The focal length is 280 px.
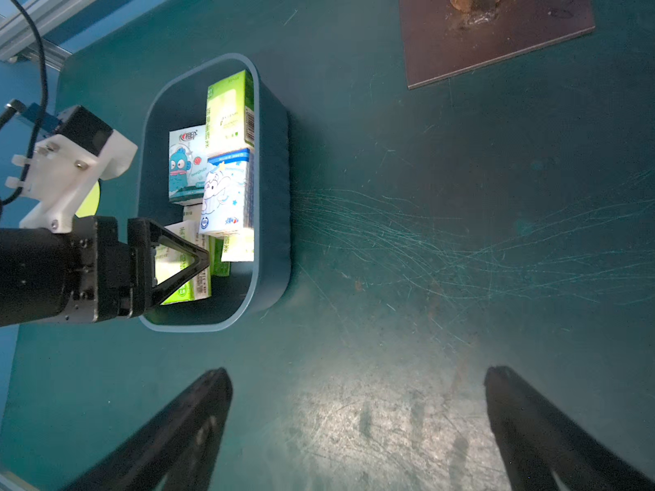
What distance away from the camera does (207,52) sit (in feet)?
1.297

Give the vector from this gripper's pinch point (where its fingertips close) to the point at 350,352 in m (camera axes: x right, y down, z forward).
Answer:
(0.013, 0.044, 0.157)

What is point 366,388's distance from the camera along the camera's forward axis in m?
0.244

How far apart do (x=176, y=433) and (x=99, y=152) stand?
0.234m

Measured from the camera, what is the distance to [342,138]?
28.1 centimetres

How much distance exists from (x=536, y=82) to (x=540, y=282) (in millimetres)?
150

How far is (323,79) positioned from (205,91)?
136 mm

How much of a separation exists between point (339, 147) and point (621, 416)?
0.949 feet

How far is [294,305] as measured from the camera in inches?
11.28

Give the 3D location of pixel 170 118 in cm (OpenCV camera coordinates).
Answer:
(-18.4, -14.2, 33.8)

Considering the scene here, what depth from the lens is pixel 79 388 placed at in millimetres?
436

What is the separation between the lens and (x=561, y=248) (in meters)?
0.188

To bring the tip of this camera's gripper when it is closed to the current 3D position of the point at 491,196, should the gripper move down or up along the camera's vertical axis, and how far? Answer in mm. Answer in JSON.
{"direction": "up", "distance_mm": 84}

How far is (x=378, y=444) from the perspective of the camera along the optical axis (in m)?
0.235

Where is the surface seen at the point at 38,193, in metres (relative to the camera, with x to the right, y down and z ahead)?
(-0.192, -0.033, 0.201)

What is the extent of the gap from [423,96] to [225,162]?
7.83 inches

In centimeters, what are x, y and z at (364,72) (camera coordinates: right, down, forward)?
(3.9, -16.8, 27.7)

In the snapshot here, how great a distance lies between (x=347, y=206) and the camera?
0.271 metres

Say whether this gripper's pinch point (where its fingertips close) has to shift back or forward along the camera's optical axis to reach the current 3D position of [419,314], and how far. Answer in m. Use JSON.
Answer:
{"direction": "forward", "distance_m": 0.132}

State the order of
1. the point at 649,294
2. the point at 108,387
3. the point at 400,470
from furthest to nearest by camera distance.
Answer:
1. the point at 108,387
2. the point at 400,470
3. the point at 649,294

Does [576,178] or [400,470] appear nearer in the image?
[576,178]

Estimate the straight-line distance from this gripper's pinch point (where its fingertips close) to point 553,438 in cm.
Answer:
5.6

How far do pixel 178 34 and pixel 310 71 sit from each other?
27.1 centimetres

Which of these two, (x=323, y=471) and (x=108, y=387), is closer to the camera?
(x=323, y=471)

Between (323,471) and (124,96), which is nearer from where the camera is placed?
(323,471)

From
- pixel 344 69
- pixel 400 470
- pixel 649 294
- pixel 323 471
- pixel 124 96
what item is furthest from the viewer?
pixel 124 96

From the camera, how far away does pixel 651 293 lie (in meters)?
0.163
